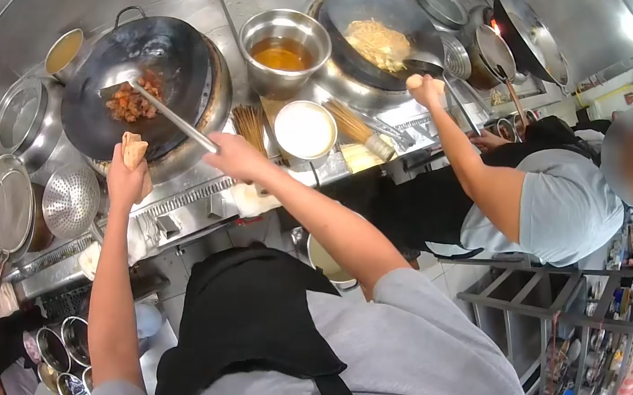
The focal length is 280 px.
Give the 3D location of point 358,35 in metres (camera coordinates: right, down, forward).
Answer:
(0.150, -0.551, 0.814)

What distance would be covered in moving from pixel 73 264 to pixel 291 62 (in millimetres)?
947

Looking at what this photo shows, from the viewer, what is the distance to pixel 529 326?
57.93 inches

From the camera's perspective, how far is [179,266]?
1.384 meters

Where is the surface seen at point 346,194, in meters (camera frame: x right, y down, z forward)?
(0.177, -0.018, 1.630)

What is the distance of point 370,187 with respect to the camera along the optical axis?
1755 millimetres

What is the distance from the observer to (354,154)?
847mm

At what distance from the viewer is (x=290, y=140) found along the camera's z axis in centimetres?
76.1

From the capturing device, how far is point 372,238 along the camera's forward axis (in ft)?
1.385

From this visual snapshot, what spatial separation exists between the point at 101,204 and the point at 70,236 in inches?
6.96

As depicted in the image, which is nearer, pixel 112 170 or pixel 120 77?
pixel 112 170

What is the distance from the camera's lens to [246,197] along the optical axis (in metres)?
0.734

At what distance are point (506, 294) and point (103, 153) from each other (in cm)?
243.4

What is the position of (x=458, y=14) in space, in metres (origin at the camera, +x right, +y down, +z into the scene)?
(0.740, -0.941, 1.036)

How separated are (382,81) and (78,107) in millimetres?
952

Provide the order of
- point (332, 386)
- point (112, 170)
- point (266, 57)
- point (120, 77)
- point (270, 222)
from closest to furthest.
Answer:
point (332, 386) < point (112, 170) < point (120, 77) < point (266, 57) < point (270, 222)

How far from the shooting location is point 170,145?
657mm

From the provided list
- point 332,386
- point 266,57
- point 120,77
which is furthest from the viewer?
point 266,57

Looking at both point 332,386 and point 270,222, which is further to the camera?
point 270,222

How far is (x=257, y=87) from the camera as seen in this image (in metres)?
0.776

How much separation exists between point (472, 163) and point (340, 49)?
21.67 inches

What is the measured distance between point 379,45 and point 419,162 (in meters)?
1.035
